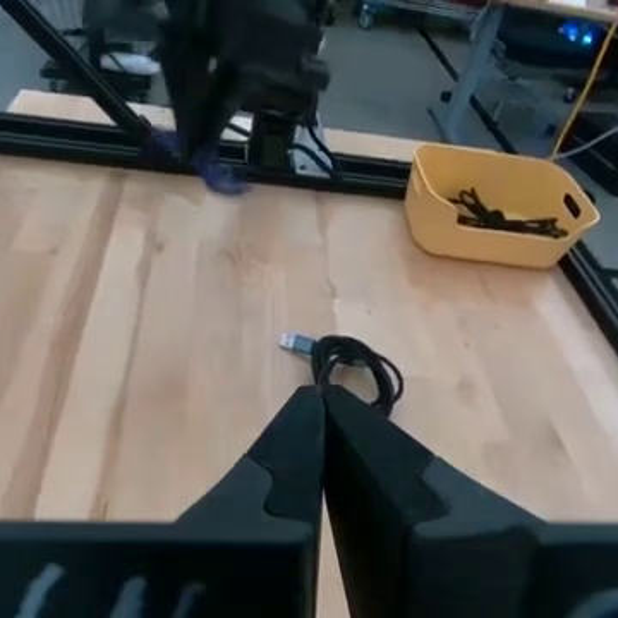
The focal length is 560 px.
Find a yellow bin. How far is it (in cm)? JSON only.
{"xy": [526, 187], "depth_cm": 69.9}
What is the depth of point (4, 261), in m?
0.533
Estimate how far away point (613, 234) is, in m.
2.406
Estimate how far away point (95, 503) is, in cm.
37.5
